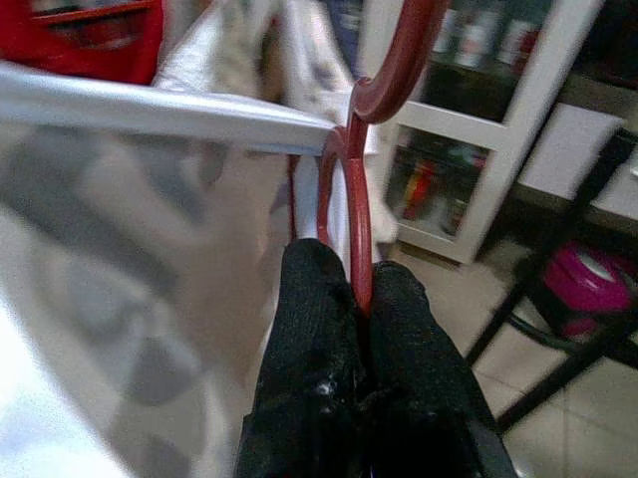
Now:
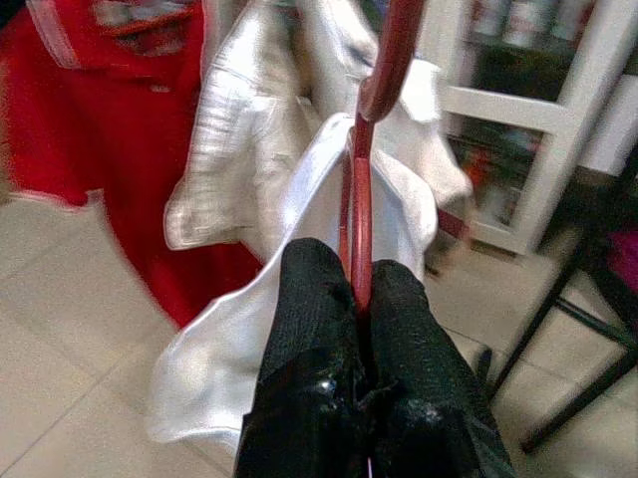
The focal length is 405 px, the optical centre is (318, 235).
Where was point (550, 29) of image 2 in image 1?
[494, 53]
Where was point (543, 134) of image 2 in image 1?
[487, 151]
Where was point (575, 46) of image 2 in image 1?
[518, 71]
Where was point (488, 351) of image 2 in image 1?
hidden
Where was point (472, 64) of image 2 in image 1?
[423, 79]
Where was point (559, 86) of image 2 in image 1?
[504, 107]
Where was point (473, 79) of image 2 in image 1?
[423, 94]
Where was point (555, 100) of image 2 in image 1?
[500, 120]
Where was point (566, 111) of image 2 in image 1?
[509, 131]
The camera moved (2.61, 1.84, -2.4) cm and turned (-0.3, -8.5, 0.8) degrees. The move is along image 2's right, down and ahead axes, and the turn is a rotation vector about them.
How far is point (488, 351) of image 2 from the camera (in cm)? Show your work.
In image 1: hidden, so can't triangulate
Depth by eye ≈ 91.2 cm
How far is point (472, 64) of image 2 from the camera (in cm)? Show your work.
In image 1: (423, 79)
Lens distortion: small
With the camera's turn undone = (423, 79) rotated by (0.3, 8.5, -0.8) degrees = (488, 66)
Parallax in x = 488 − 472 = 16 px
Pixels from centre = 488 − 318 = 170 px
Depth = (focal length × move right − pixels from centre × move ahead) ÷ parallax = (405 × 2.61 − 170 × (-2.4)) ÷ 16 = (1057.05 − (-408)) ÷ 16 = 1465.05 ÷ 16 = 91.6 cm
